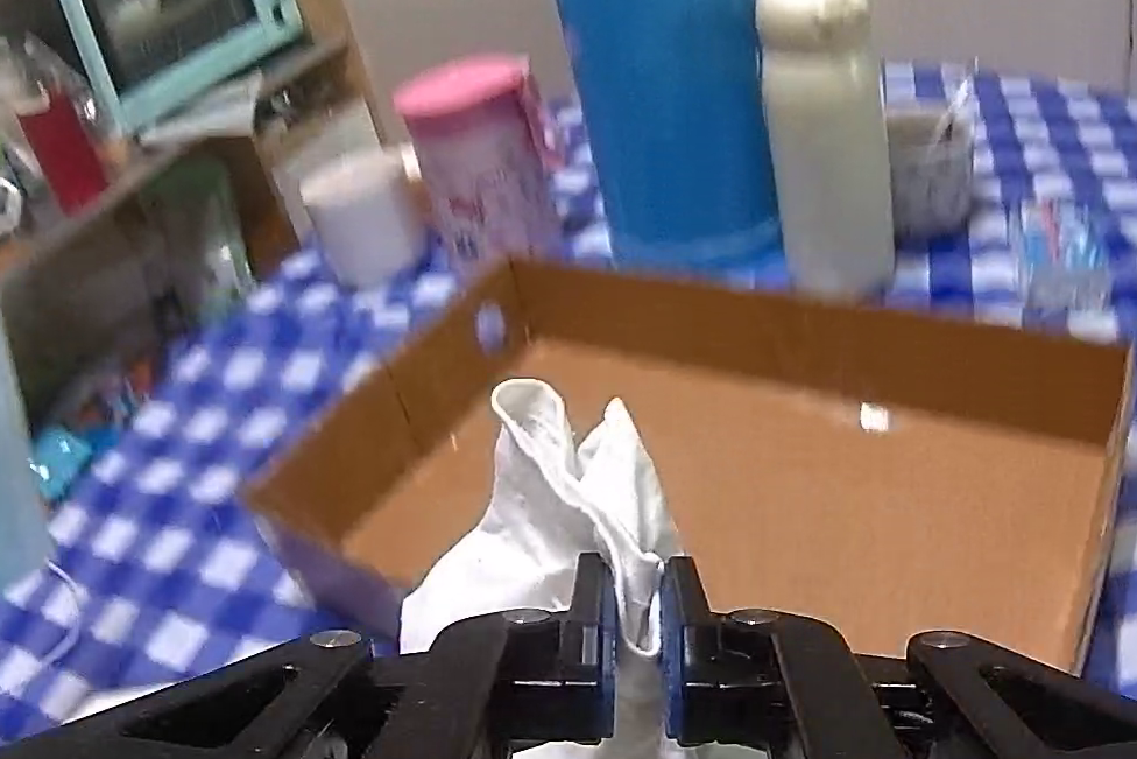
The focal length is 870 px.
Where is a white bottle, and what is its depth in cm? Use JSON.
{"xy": [820, 79], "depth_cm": 43.6}
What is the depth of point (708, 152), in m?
0.508
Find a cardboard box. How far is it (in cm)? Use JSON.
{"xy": [884, 475], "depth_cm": 38.7}
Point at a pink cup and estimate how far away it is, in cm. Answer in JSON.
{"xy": [477, 121], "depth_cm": 55.2}
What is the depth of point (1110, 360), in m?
0.335
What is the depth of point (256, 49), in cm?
124.9
